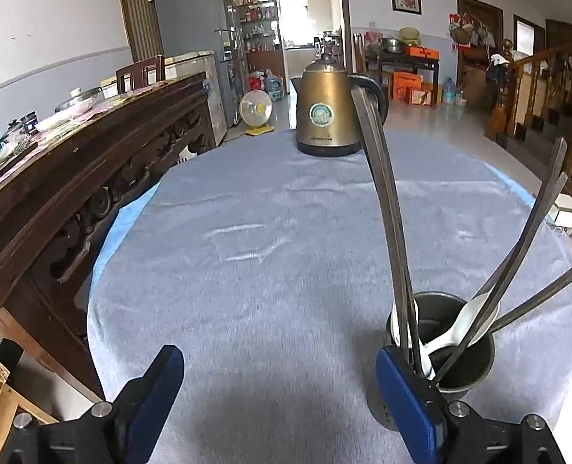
Question: How far is pixel x=434, y=110 away from the utensil cup located at x=464, y=365, in m? Reply in plain English.
Answer: Best guess: 4.15 metres.

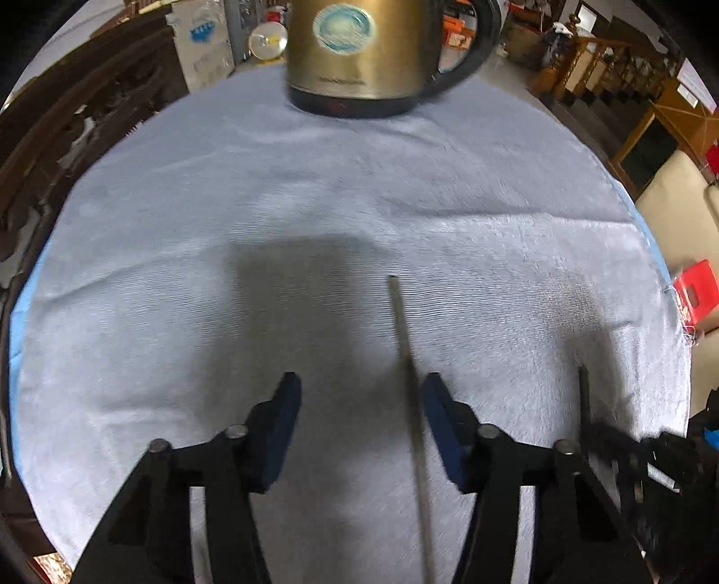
Question: How far is the thin dark chopstick located at x=406, y=359 away from the grey cloth located at x=314, y=202, in m? Reply in plain English.
Answer: Best guess: 0.12 metres.

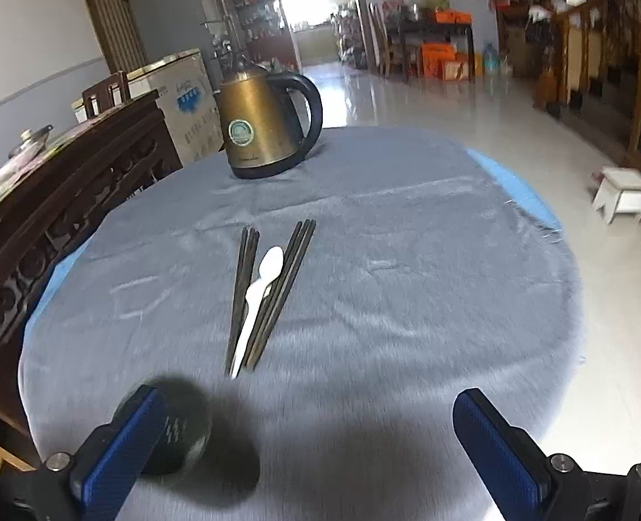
Question: How far is the white plastic spoon located at x=261, y=287 away from pixel x=504, y=365, in m? Reply in plain English.
Answer: Best guess: 0.28 metres.

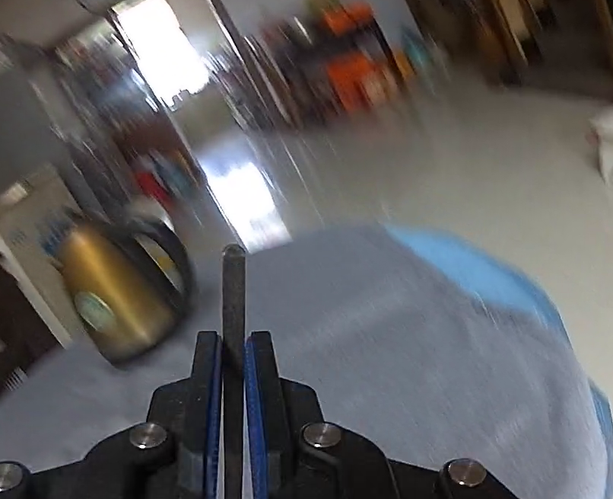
Question: How far is the gold kettle located at x=113, y=294 away from pixel x=435, y=130, in m? Reply in plain English.
Answer: Best guess: 2.55 metres.

